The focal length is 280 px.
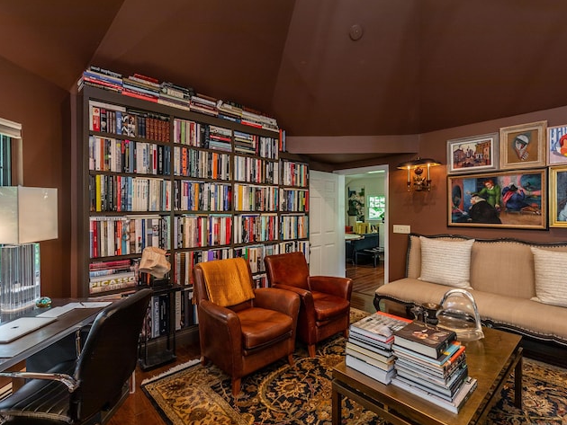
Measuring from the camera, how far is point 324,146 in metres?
3.98

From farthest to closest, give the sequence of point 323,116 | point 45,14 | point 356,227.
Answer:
point 356,227, point 323,116, point 45,14

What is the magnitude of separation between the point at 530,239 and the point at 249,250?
3065 millimetres

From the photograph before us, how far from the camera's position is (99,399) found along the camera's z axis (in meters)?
1.32

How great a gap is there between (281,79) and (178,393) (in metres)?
3.31

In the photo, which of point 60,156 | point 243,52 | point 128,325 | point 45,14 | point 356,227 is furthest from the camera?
point 356,227

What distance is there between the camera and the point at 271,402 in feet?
6.48

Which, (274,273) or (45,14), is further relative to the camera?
(274,273)

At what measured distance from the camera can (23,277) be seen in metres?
1.76

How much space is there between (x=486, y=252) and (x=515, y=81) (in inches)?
70.7

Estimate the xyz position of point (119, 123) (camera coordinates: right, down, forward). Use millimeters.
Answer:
(-1435, -779, 2459)

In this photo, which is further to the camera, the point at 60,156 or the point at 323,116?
the point at 323,116

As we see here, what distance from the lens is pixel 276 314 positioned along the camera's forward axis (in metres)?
2.44

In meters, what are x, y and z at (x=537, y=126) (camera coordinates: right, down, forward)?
(2.62, -0.89, 2.87)

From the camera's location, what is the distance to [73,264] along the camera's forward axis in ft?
7.94

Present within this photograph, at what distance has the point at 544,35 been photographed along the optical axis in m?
2.40

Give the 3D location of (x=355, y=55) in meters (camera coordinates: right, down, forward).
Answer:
(0.79, -1.71, 3.03)

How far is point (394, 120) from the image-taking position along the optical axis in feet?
12.0

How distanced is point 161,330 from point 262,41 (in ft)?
10.0

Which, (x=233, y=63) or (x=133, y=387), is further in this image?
(x=233, y=63)

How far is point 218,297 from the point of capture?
2472mm

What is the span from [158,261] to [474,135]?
3716 mm

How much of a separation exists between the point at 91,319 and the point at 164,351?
114cm
